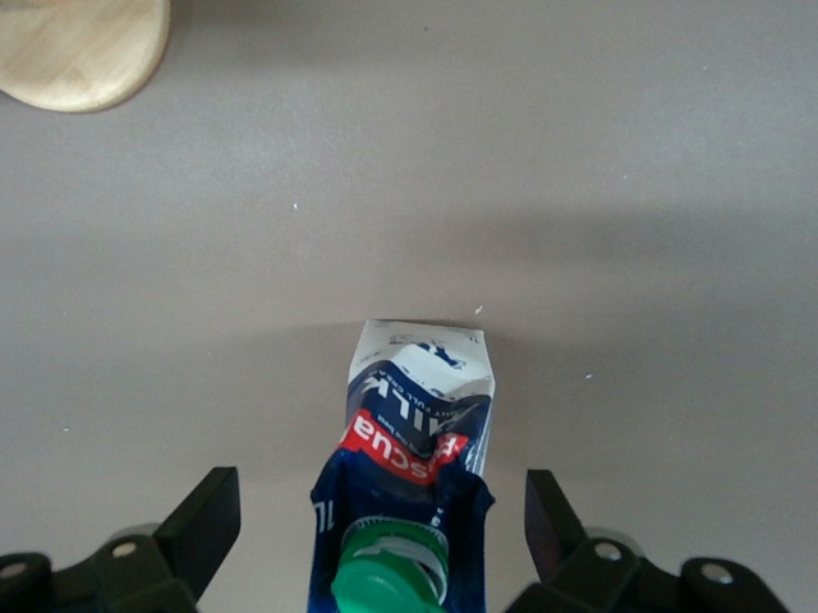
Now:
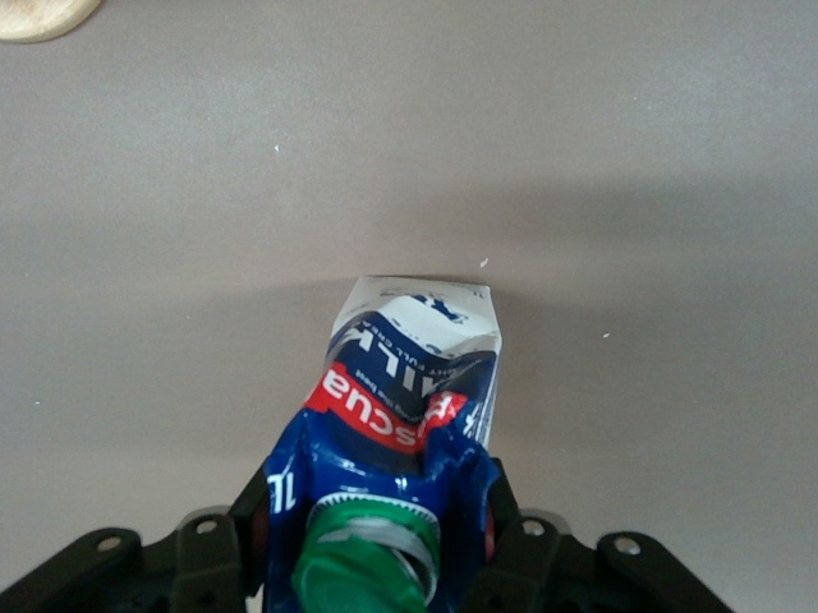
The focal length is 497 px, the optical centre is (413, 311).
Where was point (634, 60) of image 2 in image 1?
[611, 136]
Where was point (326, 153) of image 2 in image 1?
[339, 211]
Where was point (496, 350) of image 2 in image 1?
[490, 393]
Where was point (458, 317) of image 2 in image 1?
[457, 363]
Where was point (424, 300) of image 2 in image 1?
[428, 348]
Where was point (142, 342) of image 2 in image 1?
[166, 376]
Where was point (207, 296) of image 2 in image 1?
[228, 335]
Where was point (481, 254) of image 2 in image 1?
[476, 302]
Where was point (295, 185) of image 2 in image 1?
[311, 238]
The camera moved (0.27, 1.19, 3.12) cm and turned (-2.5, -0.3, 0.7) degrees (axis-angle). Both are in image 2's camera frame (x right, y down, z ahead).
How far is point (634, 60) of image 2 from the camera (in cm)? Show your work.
In image 1: (611, 136)
Lens distortion: small
Corrected for the turn = (611, 136) rotated by (2.5, 0.3, -0.7) degrees = (615, 108)
Disparity in y = 108 - 60 = 48 px
Pixels from centre = 108 - 311 = -203 px
Depth = (focal length * move down - pixels from centre * move ahead) / disparity = (497 * 1.19 - (-203) * 3.12) / 48 = (591.43 - (-633.36)) / 48 = 1224.79 / 48 = 25.5 cm
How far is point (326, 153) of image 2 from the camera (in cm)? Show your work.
In image 1: (339, 211)
Lens distortion: small
Corrected for the turn = (339, 211) rotated by (2.5, 0.3, -0.7) degrees = (340, 189)
Disparity in y = 189 - 153 = 36 px
Pixels from centre = 189 - 311 = -122 px
Depth = (focal length * move down - pixels from centre * move ahead) / disparity = (497 * 1.19 - (-122) * 3.12) / 36 = (591.43 - (-380.64)) / 36 = 972.07 / 36 = 27.0 cm
